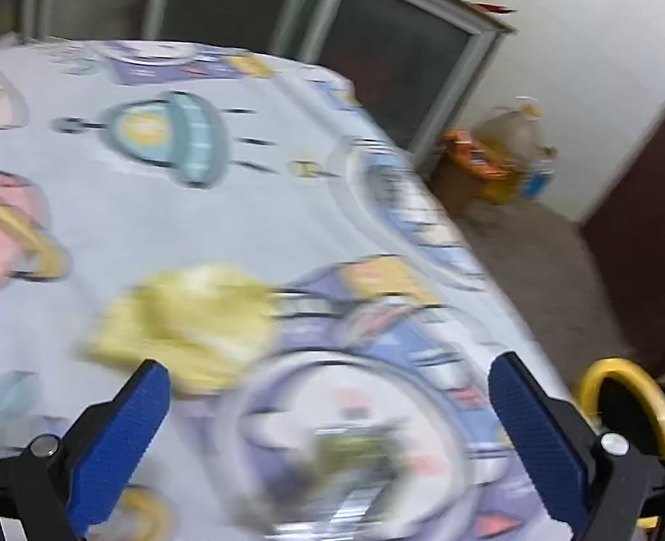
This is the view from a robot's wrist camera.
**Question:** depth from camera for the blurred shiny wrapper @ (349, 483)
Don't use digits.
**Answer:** Twenty-one centimetres

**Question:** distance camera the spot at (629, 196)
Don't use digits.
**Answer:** One hundred sixty-three centimetres

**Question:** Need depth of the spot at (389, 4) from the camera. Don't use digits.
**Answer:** Ninety-nine centimetres

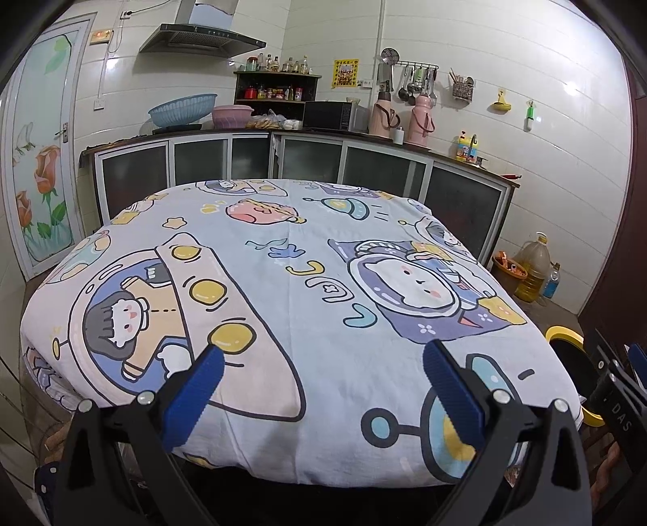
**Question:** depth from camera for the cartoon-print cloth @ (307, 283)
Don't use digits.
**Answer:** Thirty-one centimetres

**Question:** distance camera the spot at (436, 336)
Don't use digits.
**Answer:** Twenty-five centimetres

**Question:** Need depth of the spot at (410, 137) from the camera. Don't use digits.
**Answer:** One hundred fifty-two centimetres

